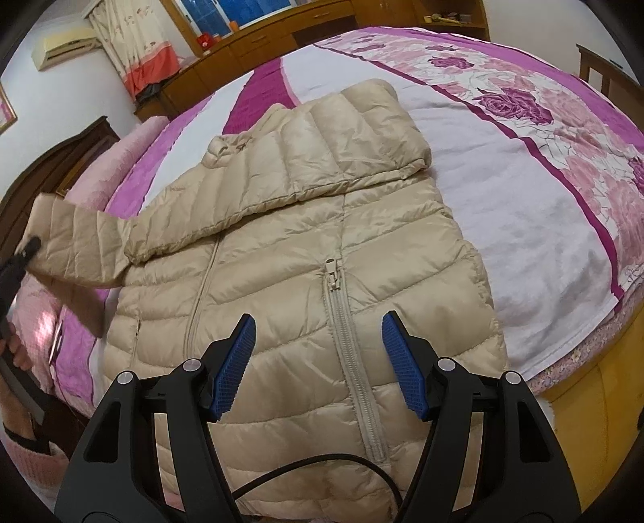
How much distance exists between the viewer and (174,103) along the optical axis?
66.42 inches

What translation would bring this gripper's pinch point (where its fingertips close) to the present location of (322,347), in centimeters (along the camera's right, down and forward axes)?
(0.1, 1.7, 0.9)

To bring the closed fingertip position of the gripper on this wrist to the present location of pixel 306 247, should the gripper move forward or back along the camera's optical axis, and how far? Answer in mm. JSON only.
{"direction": "forward", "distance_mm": 58}

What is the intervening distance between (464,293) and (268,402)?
13.5 centimetres

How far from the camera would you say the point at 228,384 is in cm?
7.6

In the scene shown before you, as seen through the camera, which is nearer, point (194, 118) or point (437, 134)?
point (437, 134)

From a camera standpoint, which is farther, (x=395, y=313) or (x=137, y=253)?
(x=137, y=253)

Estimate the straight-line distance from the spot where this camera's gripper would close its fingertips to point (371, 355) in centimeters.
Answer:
3.4

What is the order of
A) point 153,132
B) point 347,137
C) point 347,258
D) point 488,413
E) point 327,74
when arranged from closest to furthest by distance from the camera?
point 488,413
point 347,258
point 347,137
point 327,74
point 153,132

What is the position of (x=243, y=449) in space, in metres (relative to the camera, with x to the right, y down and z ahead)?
(-0.054, 0.140, 0.131)

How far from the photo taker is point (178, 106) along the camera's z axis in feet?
5.652

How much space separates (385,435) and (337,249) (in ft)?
0.430

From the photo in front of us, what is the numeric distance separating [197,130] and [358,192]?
29.48 inches

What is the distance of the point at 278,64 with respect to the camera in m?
0.899

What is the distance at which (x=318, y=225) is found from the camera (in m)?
0.204

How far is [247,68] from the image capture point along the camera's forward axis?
5.279ft

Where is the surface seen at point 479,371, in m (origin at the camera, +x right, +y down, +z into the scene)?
(0.085, 0.060, 0.098)

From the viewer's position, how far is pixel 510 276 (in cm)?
12.8

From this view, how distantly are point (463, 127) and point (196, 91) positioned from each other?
93.58 inches

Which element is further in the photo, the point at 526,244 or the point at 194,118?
the point at 194,118

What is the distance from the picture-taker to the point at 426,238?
143 millimetres

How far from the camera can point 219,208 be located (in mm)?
249

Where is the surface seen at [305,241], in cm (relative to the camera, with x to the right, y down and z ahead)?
(-1.0, -1.2, 19.3)

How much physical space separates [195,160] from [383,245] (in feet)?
1.697

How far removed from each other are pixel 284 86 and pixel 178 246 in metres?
0.539

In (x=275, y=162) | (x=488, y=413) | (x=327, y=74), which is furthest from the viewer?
(x=327, y=74)

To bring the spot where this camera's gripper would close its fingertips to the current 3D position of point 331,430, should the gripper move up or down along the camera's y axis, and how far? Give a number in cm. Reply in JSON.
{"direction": "down", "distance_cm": 7.0}
